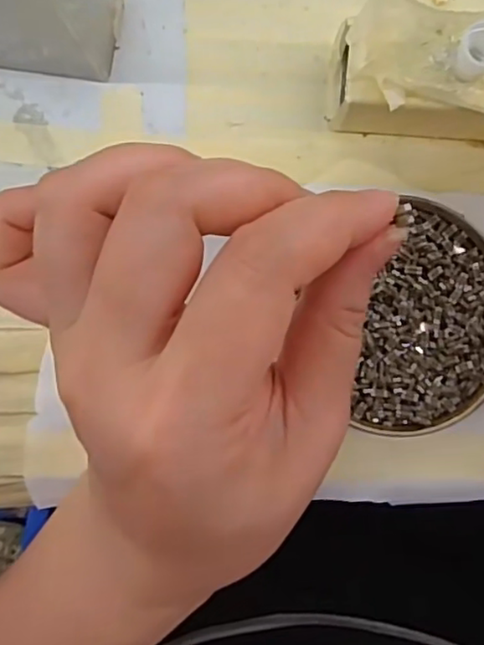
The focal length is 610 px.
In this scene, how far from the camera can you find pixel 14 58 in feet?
0.69

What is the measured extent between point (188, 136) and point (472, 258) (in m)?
0.11

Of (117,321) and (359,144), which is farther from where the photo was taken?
(359,144)

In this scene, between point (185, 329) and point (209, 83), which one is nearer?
point (185, 329)

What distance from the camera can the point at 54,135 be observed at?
221 mm

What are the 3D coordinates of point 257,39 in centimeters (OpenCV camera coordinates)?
(0.6, -10.6, 21.7)

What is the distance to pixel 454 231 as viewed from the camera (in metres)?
0.21

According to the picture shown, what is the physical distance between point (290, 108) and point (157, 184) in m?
0.11

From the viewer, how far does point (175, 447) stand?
0.13 m

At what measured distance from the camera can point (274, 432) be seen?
156 mm

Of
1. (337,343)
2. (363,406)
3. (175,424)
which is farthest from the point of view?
(363,406)

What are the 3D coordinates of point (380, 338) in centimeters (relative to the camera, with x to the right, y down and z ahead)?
(4.8, 0.5, 21.0)

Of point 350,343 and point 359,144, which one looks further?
point 359,144

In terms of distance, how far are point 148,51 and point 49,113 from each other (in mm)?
43

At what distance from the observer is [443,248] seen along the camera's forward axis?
0.691ft

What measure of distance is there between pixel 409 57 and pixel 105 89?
0.11m

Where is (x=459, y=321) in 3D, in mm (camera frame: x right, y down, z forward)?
(76, -1, 211)

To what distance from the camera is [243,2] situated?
0.22m

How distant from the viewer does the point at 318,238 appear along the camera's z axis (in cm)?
12.7

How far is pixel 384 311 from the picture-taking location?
8.25 inches

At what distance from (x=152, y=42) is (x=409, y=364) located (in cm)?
14.9

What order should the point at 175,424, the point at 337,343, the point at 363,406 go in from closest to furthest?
the point at 175,424 → the point at 337,343 → the point at 363,406
